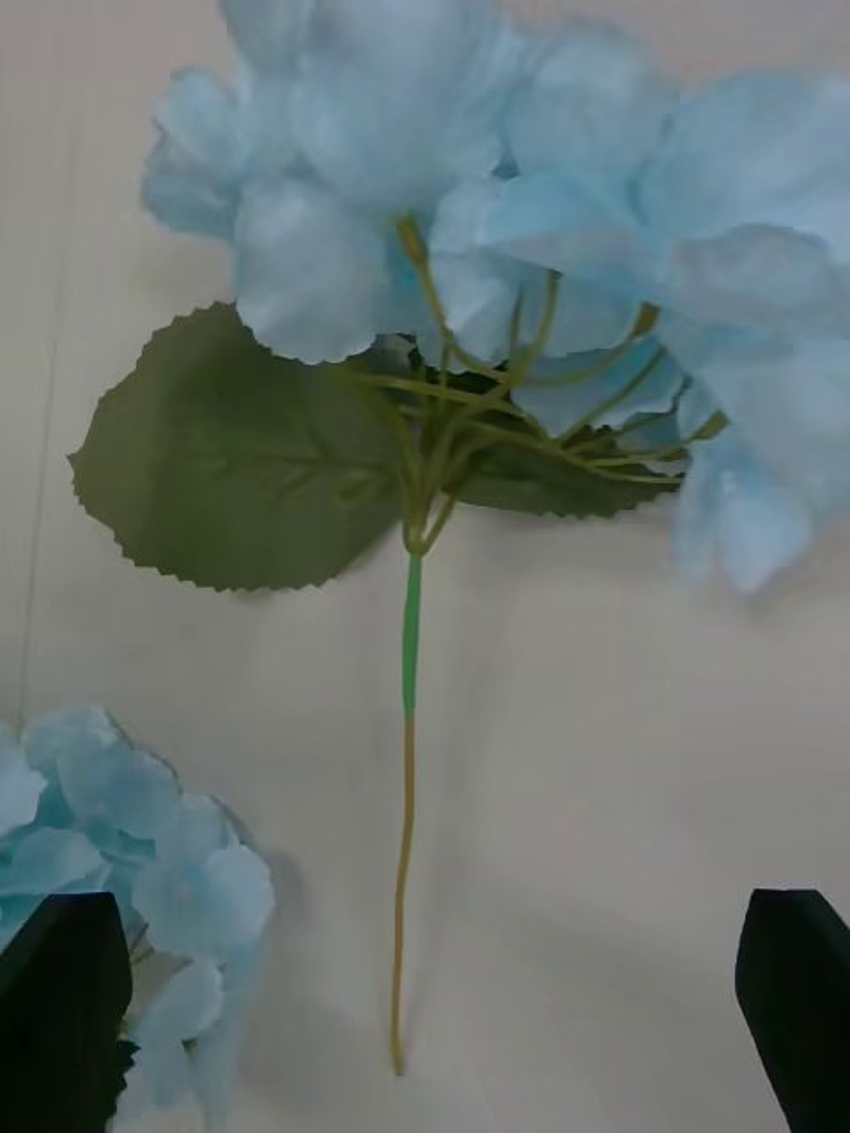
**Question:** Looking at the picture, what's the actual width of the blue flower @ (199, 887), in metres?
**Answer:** 0.042 m

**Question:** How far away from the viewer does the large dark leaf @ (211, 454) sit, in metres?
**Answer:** 0.208 m

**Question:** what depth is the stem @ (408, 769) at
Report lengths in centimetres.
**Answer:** 21.5 cm

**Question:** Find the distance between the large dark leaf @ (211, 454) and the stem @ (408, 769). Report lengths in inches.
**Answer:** 4.4 in

